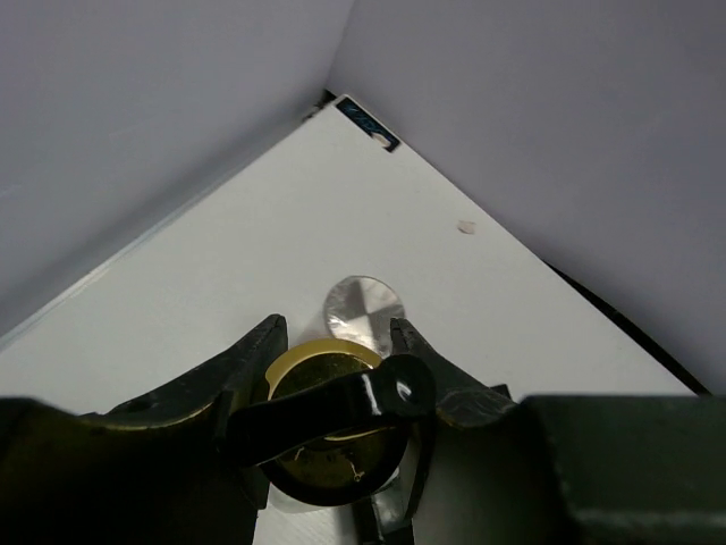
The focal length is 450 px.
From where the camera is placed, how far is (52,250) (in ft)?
1.326

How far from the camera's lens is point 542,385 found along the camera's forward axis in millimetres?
574

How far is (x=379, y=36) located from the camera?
23.17 inches

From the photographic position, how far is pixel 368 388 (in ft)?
0.268

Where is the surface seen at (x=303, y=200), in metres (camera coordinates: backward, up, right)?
(-0.565, 0.097, -0.065)

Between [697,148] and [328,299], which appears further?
[697,148]

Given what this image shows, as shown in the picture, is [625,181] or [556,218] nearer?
[625,181]

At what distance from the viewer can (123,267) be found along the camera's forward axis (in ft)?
1.484

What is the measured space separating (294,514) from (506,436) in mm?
430

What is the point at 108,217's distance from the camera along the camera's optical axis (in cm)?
44.4

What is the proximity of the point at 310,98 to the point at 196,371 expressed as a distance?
0.640 meters

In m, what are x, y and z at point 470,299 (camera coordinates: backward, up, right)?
(-0.592, -0.030, 0.154)

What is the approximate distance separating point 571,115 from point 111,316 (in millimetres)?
560

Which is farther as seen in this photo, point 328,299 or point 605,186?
point 605,186

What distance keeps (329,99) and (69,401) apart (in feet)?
1.793

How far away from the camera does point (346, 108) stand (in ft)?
2.163

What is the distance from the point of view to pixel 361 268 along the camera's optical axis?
55.3 cm

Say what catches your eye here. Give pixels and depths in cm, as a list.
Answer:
- gold-cap bottle (312, 366): 11.8 cm
- small jar (363, 309): 35.3 cm
- black spout lever (340, 409): 8.1 cm
